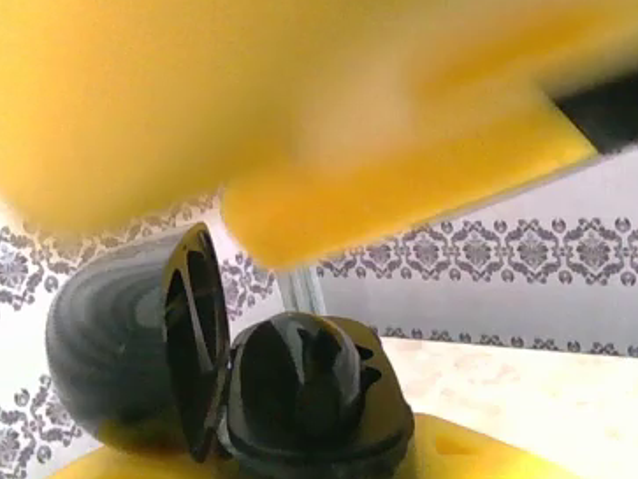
[request] For my depth test, please say which of the spot at column 6, row 385 and the open black charging case seen at column 308, row 406 is the farther object.
[reply] the spot at column 6, row 385
[request] Camera-to-spot at column 327, row 362 range? [cm]
[reply] 7.3 cm
[request] Estimate, in the real 3D scene, the distance from the spot at column 327, row 362 to the open black charging case seen at column 308, row 406. [cm]
[reply] 0.5 cm
